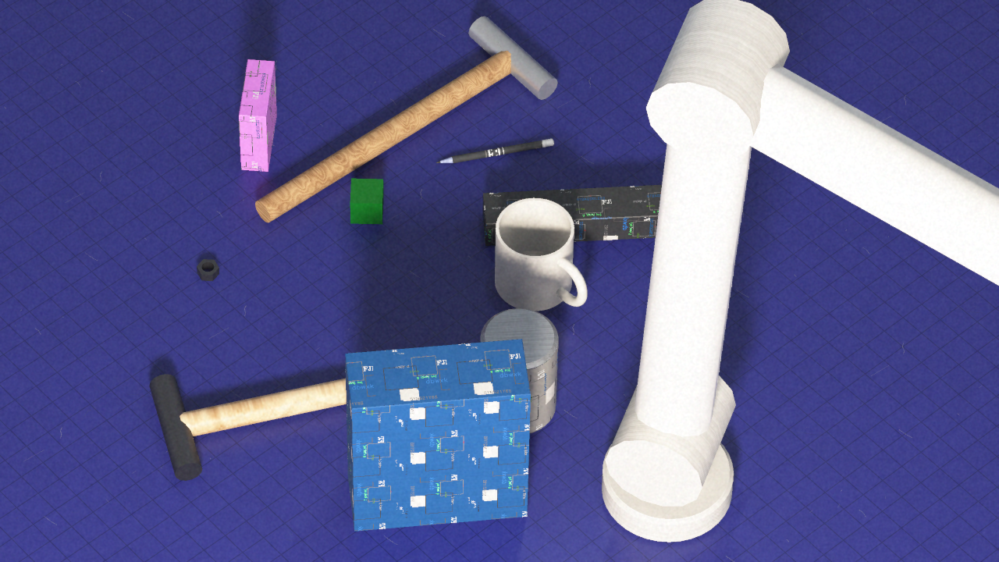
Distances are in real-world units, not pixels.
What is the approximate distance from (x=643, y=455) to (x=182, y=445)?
0.449m

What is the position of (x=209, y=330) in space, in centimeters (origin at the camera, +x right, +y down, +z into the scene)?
(-28.3, 4.8, 440.7)

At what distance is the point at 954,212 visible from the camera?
3.804m

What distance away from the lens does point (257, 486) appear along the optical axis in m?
4.289

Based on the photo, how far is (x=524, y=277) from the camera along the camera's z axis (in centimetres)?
438.9

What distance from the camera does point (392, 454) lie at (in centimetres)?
416.9

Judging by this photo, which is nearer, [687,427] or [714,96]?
[714,96]

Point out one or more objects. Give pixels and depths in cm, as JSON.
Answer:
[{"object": "box", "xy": [438, 434], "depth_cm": 415.3}, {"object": "cube", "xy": [367, 201], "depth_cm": 447.1}]

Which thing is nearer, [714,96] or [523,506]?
[714,96]

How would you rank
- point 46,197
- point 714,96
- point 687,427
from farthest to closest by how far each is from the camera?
point 46,197, point 687,427, point 714,96

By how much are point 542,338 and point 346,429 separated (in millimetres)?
218

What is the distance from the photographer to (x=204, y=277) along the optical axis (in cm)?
444.2

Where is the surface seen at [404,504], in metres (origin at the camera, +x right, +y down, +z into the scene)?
(-0.089, 0.210, 4.233)

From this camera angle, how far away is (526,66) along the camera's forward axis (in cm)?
459.4

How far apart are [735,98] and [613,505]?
24.45 inches

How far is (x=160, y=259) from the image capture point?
4.462m

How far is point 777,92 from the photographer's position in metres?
3.792

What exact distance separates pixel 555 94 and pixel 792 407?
458 millimetres
